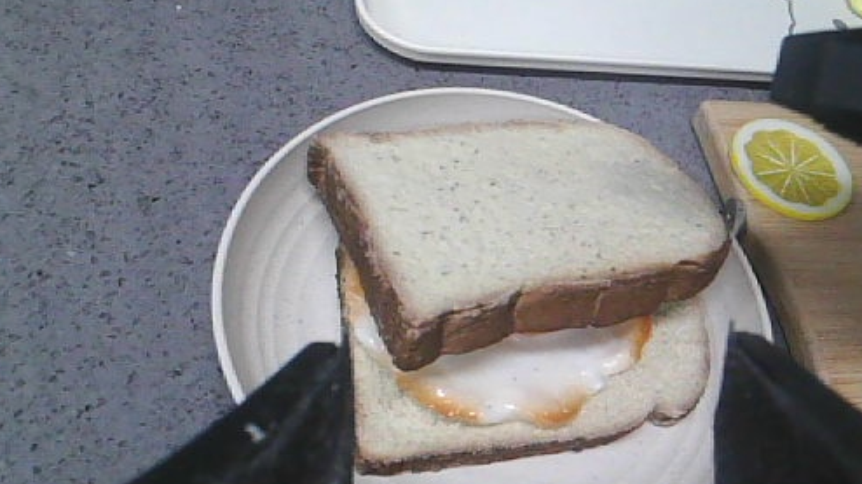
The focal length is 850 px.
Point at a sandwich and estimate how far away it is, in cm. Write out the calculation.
Location: (524, 261)
Edges: (342, 306), (725, 256)
Apparent size = sqrt((725 - 342)^2 + (306 - 256)^2) = 386 px
Physical size: about 13.5 cm
Depth = focal length * physical size / apparent size = 850 * 13.5 / 386 = 29.7 cm
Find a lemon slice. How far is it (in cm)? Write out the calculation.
Location: (784, 161)
Edges: (734, 140), (851, 198)
Apparent size = sqrt((851 - 734)^2 + (198 - 140)^2) = 131 px
Physical size: about 5.8 cm
Depth = focal length * physical size / apparent size = 850 * 5.8 / 131 = 37.6 cm
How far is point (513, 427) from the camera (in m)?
0.277
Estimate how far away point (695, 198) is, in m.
0.333
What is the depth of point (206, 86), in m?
0.363
